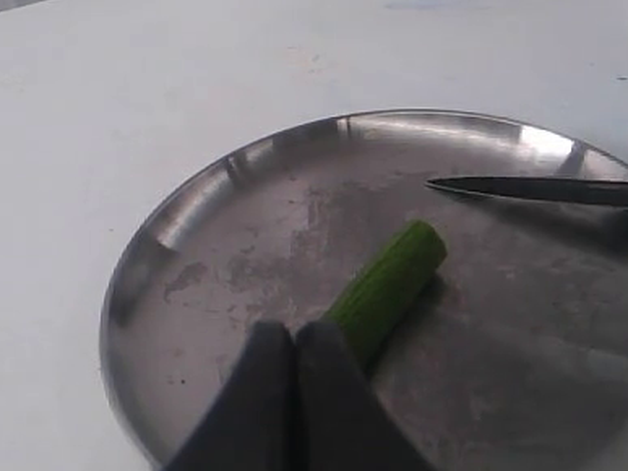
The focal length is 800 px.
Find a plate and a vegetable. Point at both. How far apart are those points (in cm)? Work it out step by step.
Plate: pixel (171, 220), depth ~ 38.7 cm
Vegetable: pixel (387, 289), depth ~ 32.1 cm
Offset across the image ~ 9.9 cm
Depth offset = 38.7 - 32.1 = 6.6 cm
Distance = sqrt(offset across the image**2 + depth offset**2) = sqrt(9.9**2 + 6.6**2) = 11.9 cm
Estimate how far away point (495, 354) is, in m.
0.310
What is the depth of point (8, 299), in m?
0.371
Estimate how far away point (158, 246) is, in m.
0.376
